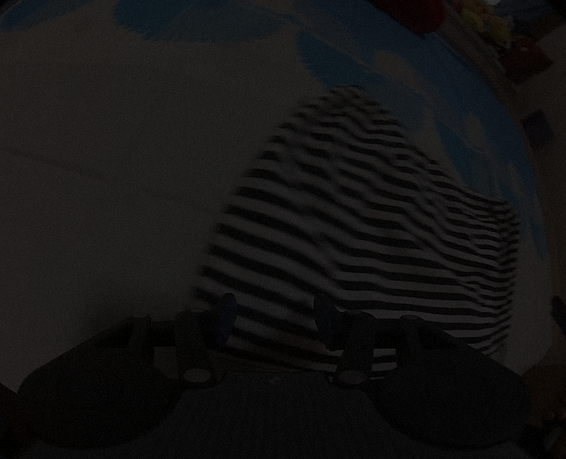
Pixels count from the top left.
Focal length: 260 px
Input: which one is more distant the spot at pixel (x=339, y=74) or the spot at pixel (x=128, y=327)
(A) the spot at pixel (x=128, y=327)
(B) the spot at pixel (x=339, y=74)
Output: B
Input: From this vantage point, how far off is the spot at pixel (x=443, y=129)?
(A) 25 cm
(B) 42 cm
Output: B
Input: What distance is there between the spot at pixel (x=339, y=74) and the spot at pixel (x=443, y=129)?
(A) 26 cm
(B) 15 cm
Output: A
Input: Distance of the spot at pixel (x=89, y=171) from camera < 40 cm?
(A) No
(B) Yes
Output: B
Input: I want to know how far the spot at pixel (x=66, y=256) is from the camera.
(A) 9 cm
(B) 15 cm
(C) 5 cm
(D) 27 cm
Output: B
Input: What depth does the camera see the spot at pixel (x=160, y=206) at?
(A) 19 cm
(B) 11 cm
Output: A
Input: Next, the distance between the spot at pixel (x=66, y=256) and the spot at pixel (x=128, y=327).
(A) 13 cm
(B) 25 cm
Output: A
